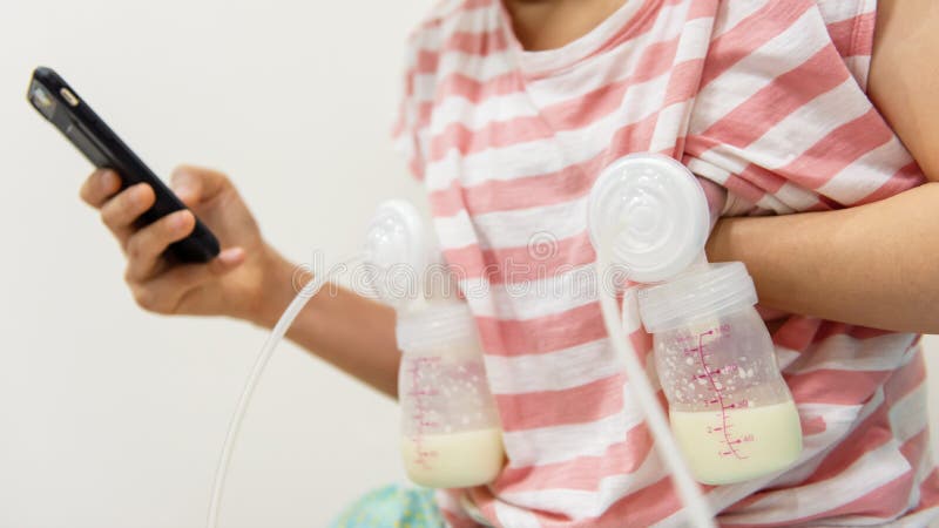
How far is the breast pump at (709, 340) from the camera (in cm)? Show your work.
Endpoints: (620, 157), (749, 480)
Actual size: about 17.9 cm
Size in the image = sqrt((749 - 620)^2 + (480 - 157)^2) = 348 px
Focal length: about 800 px
Distance from the camera = focal length * actual size / size in the image = 800 * 17.9 / 348 = 41.1 cm
